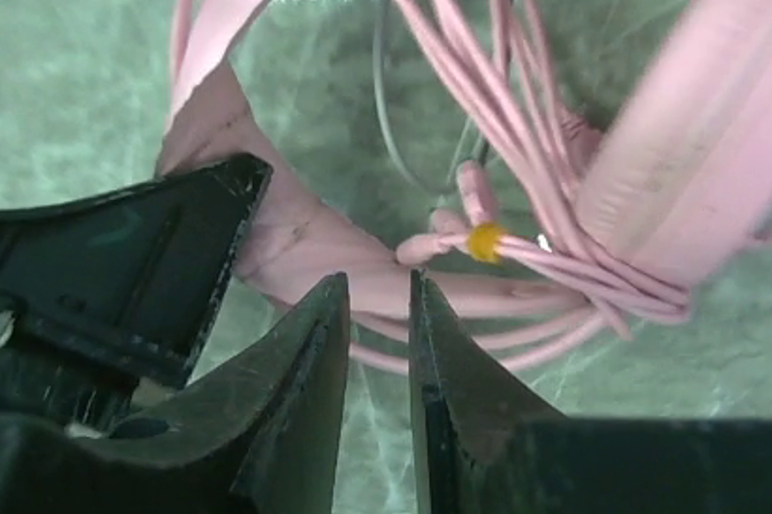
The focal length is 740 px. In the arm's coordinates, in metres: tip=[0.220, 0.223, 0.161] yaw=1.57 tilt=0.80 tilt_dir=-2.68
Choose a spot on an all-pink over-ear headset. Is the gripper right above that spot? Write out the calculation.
All-pink over-ear headset: pixel (767, 96)
Going straight down, the gripper lands at: (474, 233)
Error right in the image ≈ 0.069 m
Error up in the image ≈ 0.039 m
Image right, in the arm's axes = (cos(yaw), sin(yaw)) = (cos(1.57), sin(1.57)) = (0.001, 1.000)
Image up, in the arm's axes = (-sin(yaw), cos(yaw)) = (-1.000, 0.001)
Move = error right · image right + error up · image up = 0.069 · (0.001, 1.000) + 0.039 · (-1.000, 0.001) = (-0.039, 0.069) m
Target = tip + move = (0.220, 0.223) + (-0.039, 0.069) = (0.181, 0.292) m
Length of the move = √((-0.039)² + 0.069²) = 0.079 m
Lined up (within 0.02 m)? 0.079 ≥ 0.02, so no
